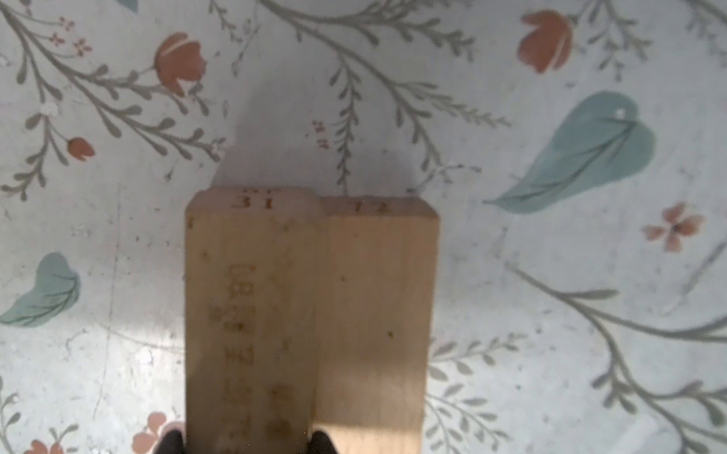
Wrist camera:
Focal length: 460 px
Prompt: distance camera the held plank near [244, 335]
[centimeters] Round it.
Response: approx. 8 centimeters

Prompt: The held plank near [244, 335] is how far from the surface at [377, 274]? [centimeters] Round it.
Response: approx. 3 centimeters

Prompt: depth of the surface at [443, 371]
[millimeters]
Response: approx. 125 millimeters

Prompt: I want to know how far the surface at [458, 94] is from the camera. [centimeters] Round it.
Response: approx. 11 centimeters

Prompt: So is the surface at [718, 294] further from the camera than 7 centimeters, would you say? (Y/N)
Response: Y

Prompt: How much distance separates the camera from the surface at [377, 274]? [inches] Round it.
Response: approx. 4 inches

